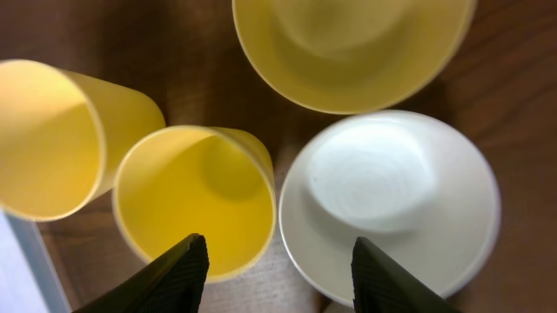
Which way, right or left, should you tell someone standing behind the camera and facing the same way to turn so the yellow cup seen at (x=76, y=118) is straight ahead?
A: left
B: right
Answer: A: left
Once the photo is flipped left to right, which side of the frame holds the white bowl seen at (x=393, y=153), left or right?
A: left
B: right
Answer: A: left
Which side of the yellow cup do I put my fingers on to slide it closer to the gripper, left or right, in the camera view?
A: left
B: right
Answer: A: left
